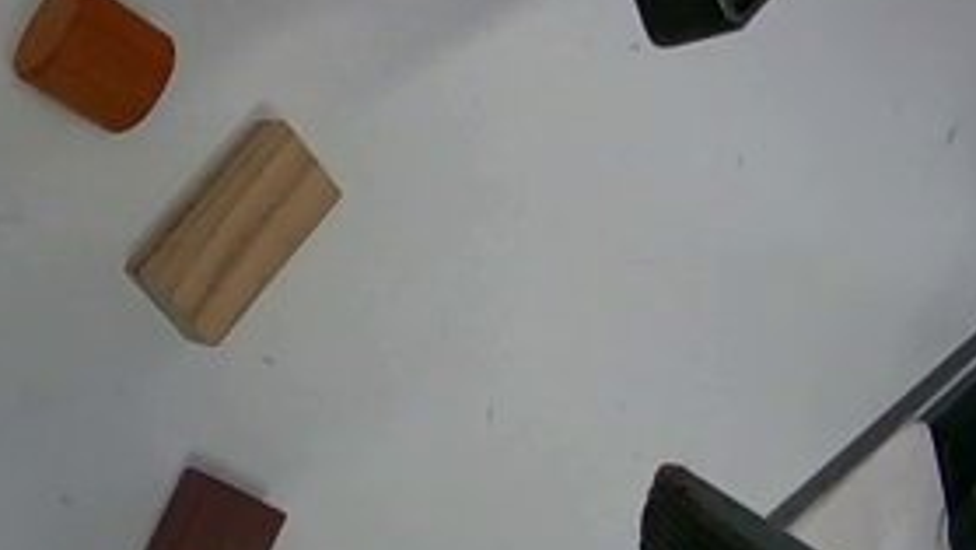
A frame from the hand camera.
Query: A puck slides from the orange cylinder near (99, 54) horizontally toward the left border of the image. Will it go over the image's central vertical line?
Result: no
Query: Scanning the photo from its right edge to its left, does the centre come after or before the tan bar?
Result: before
